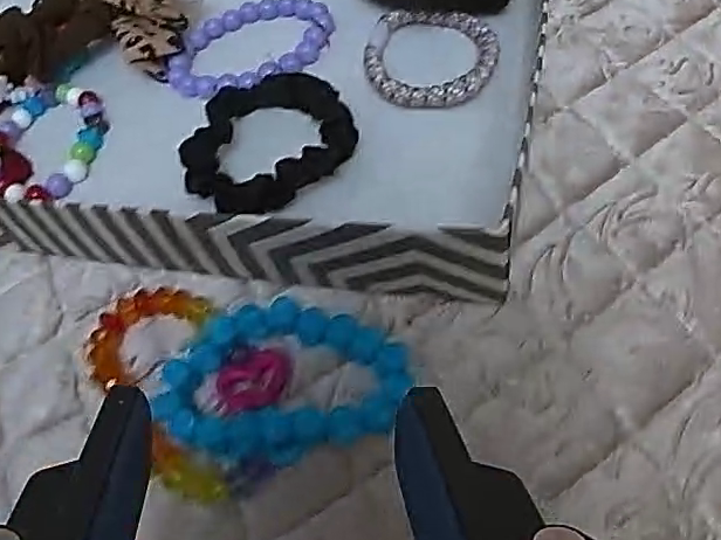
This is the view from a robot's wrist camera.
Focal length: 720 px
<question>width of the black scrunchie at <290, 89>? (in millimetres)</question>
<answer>A gripper closing on the black scrunchie at <290, 89> needs an opening of about 65 millimetres.</answer>
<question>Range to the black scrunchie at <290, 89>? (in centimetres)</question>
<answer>The camera is separated from the black scrunchie at <290, 89> by 27.3 centimetres.</answer>
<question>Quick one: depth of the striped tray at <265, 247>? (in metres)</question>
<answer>The camera is separated from the striped tray at <265, 247> by 0.210 metres.</answer>
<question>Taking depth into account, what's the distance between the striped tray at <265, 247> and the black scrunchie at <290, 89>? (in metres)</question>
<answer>Taking depth into account, the striped tray at <265, 247> and the black scrunchie at <290, 89> are 0.086 metres apart.</answer>
